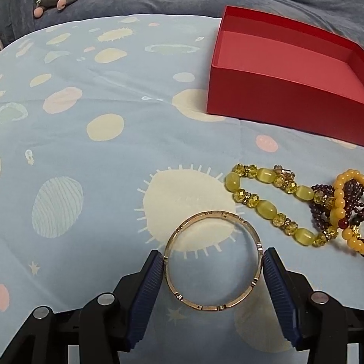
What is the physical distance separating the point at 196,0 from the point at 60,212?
88.0cm

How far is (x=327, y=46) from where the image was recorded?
0.976 ft

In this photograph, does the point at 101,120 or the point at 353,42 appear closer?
the point at 101,120

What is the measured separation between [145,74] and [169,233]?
0.187m

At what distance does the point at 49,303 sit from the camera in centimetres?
11.4

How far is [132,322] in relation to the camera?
0.218 ft

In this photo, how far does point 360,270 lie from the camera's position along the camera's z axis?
0.393ft

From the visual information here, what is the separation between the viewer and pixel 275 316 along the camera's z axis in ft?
0.361

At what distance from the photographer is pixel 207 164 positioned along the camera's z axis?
0.171 meters

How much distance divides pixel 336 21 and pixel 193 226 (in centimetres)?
115.7

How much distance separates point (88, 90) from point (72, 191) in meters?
0.131

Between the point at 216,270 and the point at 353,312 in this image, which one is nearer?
the point at 353,312

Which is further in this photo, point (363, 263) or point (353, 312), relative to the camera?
point (363, 263)

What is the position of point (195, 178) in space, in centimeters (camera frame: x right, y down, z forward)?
(0.9, -0.3, 16.4)

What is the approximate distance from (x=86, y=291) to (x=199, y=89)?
0.203m

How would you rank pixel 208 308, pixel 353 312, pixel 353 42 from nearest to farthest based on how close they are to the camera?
1. pixel 353 312
2. pixel 208 308
3. pixel 353 42

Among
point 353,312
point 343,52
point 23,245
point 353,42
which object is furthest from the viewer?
point 343,52

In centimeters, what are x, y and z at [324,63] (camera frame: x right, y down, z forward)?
(22.1, -19.5, 28.9)

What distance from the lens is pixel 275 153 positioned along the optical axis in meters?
0.177

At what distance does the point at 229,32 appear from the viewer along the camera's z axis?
1.068ft

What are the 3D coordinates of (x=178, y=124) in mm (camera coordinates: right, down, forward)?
(-4, -48, 194)

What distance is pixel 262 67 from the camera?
25.9 centimetres

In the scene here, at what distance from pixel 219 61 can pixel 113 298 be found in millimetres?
276
